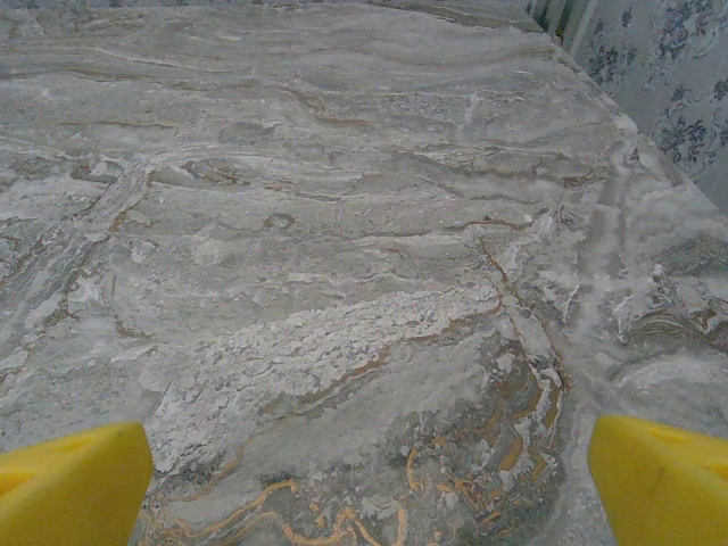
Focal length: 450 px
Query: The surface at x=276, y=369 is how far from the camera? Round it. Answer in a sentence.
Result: The range from the camera to the surface at x=276, y=369 is 17 centimeters.
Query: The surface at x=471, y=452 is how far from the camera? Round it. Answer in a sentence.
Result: The range from the camera to the surface at x=471, y=452 is 15 centimeters.
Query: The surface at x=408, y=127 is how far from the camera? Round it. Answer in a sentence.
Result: The range from the camera to the surface at x=408, y=127 is 27 centimeters.
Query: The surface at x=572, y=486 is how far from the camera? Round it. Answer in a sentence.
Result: The range from the camera to the surface at x=572, y=486 is 14 centimeters.
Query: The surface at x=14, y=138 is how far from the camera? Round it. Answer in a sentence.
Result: The range from the camera to the surface at x=14, y=138 is 25 centimeters.
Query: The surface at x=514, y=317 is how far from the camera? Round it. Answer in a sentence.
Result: The range from the camera to the surface at x=514, y=317 is 19 centimeters.
